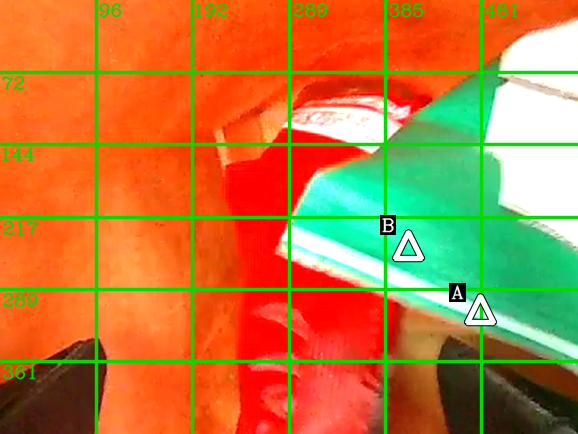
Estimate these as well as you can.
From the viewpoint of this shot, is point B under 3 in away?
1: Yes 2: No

2

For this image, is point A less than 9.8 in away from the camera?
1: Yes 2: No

1

